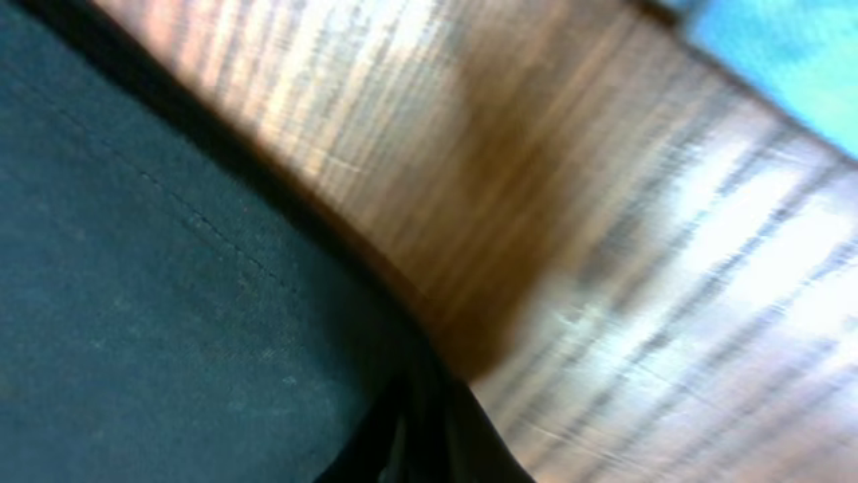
### Please give the three-axis offset from the jaws to the black fabric at (209, 340).
It needs 0.050 meters to the left, 0.007 meters up and 0.010 meters forward.

